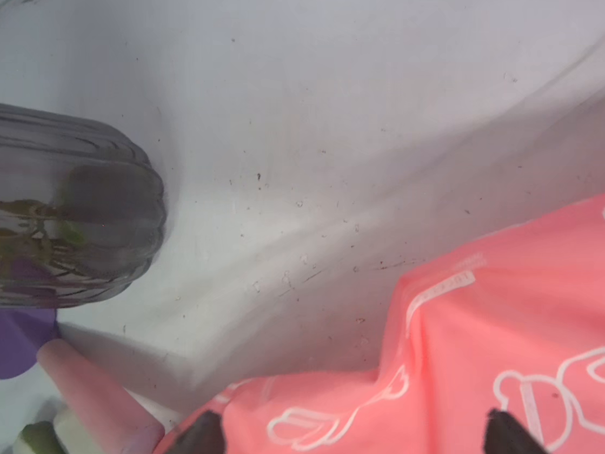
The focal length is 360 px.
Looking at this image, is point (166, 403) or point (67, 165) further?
point (166, 403)

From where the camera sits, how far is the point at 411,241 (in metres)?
0.196

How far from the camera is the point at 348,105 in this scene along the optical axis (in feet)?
0.705

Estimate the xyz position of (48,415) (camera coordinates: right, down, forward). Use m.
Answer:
(-0.169, 0.121, 0.281)

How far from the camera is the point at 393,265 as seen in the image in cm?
19.9

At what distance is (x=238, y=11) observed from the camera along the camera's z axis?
0.812ft

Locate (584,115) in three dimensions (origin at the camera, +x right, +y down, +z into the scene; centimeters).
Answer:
(14.6, -5.4, 16.6)

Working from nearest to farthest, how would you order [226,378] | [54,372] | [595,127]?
[595,127] → [226,378] → [54,372]

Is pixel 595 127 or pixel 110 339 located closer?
pixel 595 127

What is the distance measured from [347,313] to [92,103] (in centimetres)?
22.8

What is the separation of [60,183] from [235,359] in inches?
4.91

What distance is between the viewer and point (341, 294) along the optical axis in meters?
0.209

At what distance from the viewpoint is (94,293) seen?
0.756 feet

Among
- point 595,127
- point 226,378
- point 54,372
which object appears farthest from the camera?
point 54,372

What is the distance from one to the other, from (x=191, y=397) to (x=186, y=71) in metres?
0.197

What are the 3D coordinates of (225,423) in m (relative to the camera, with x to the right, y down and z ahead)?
(-0.039, 0.098, 0.203)

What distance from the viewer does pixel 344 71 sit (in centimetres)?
21.8

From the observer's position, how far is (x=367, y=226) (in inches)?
8.10

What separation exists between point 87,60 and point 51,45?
0.037m

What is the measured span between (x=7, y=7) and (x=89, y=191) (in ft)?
0.738

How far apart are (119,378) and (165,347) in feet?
0.130

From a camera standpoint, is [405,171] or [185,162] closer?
[405,171]

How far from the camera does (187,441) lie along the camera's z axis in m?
0.085
